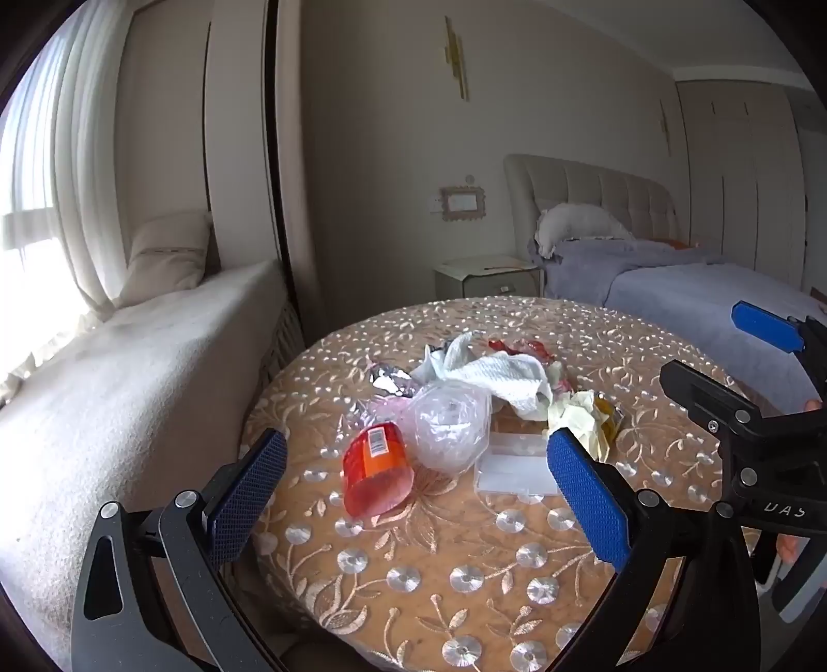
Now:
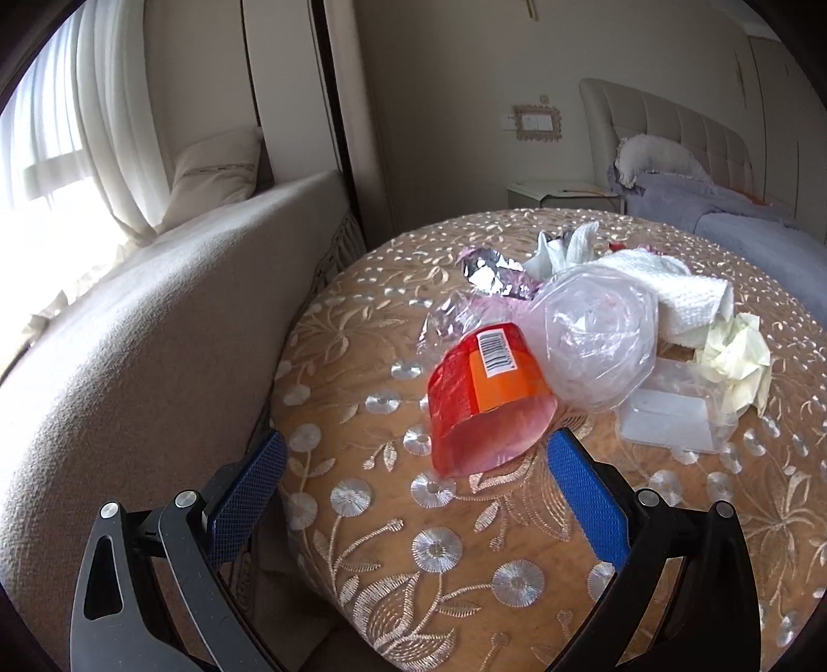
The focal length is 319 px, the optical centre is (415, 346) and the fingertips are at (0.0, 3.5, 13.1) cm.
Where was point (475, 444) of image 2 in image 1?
[373, 497]
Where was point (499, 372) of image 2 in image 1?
[378, 454]
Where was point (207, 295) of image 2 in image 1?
[190, 398]
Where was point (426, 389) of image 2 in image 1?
[342, 464]
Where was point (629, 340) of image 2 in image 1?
[465, 429]
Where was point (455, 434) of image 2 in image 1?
[354, 491]
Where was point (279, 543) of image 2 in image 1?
[252, 572]
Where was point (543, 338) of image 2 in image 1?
[414, 430]
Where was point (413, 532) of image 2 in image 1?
[338, 551]
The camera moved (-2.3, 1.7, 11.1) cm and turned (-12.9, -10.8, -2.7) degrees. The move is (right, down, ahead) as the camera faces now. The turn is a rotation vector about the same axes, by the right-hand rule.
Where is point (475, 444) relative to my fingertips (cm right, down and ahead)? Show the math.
Same point in image 1: (373, 497)
Lens distortion: too large to triangulate
Depth by eye ≈ 14.8 cm
Right of the camera ≈ 2.9 cm
Down from the camera ≈ 4.8 cm
Offset = (right, down, depth) - fingertips = (2.9, 4.8, 14.8) - (0.0, 3.5, 13.1) = (2.9, 1.3, 1.7) cm
Would the fingertips close on that exact spot? maybe
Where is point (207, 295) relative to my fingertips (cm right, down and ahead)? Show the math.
Same point in image 1: (190, 398)
Lens distortion: too large to triangulate
Depth by eye ≈ 19.1 cm
Right of the camera ≈ -14.9 cm
Down from the camera ≈ -3.6 cm
Offset = (right, down, depth) - fingertips = (-14.9, -3.6, 19.1) - (0.0, 3.5, 13.1) = (-14.9, -7.1, 6.0) cm
Would the fingertips close on that exact spot? no
